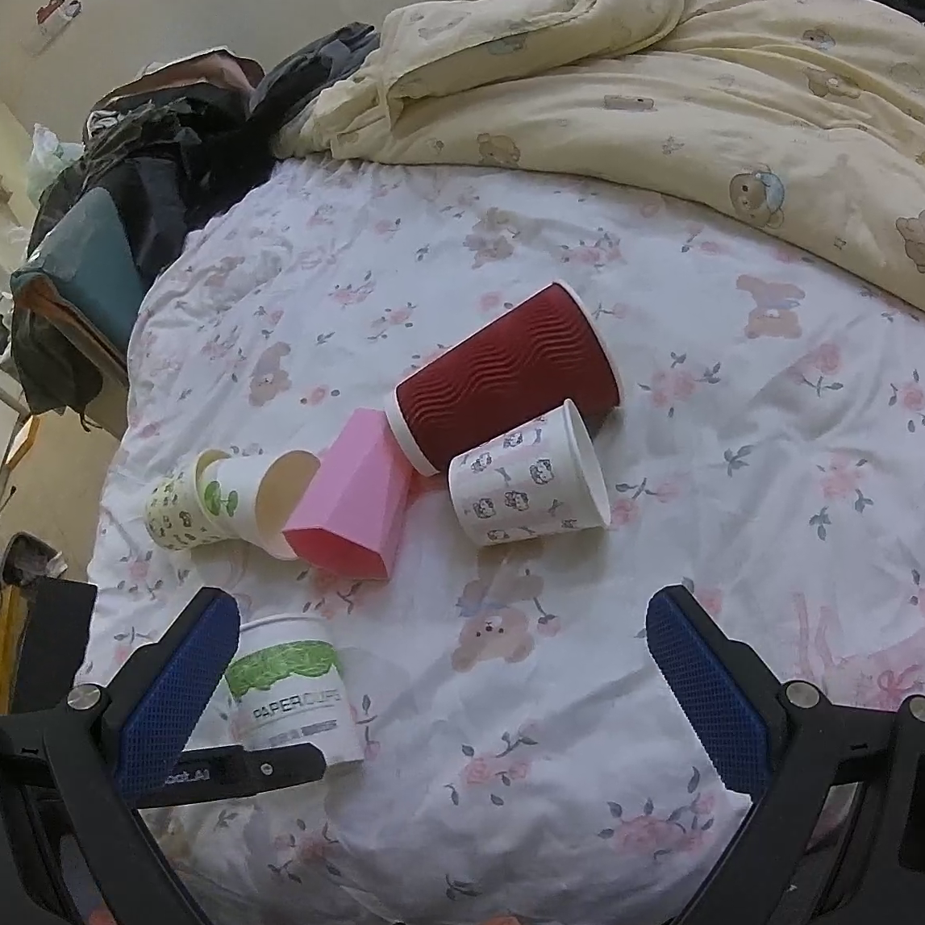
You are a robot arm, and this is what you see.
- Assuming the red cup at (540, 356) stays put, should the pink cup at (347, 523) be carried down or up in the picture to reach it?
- Up
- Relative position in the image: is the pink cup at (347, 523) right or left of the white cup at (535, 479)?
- Left
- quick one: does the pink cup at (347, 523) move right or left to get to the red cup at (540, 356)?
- Right
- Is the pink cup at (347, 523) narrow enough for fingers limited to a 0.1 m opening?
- Yes
